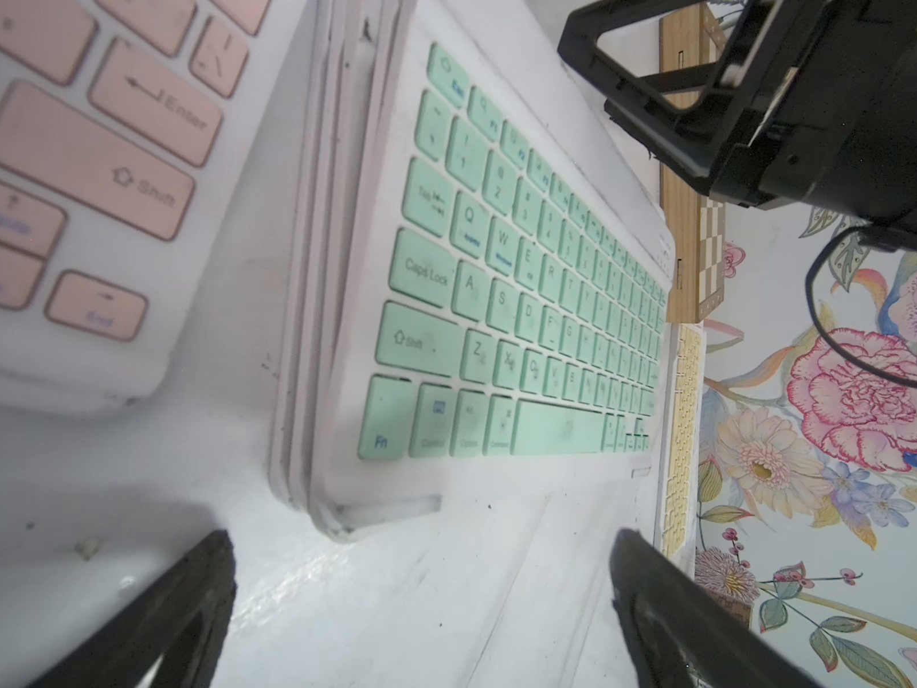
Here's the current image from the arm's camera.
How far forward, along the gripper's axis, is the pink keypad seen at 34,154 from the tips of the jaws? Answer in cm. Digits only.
1.1
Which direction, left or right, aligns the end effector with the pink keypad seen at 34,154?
left
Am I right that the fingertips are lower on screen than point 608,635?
no
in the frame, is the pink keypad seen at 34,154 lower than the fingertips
no
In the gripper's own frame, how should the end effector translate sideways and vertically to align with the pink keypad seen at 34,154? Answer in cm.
left: 6.8, up: 8.4
